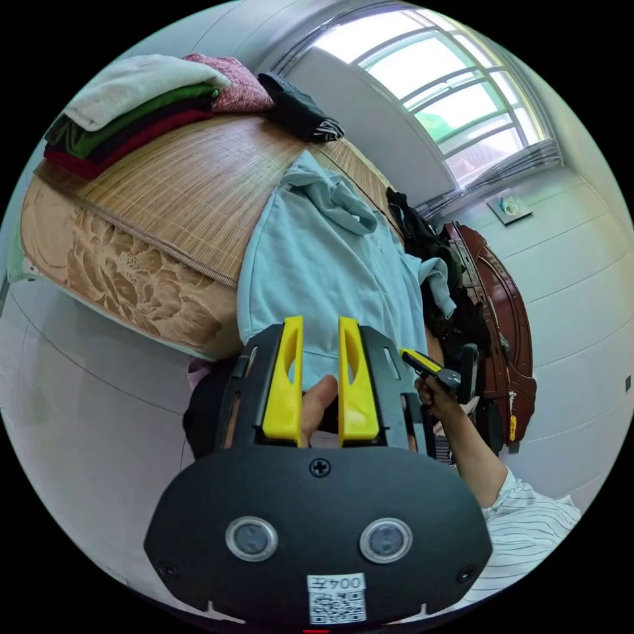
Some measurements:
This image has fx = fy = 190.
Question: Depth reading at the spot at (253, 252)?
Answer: Its depth is about 23.8 centimetres.

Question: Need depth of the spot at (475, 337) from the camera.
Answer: Maybe 76.5 centimetres.

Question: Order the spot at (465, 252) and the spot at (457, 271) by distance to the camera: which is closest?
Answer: Pretty sure it's the spot at (457, 271).

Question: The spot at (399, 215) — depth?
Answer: The camera is 84.4 centimetres from the spot at (399, 215).

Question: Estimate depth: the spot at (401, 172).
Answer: The spot at (401, 172) sits about 159.0 centimetres away.

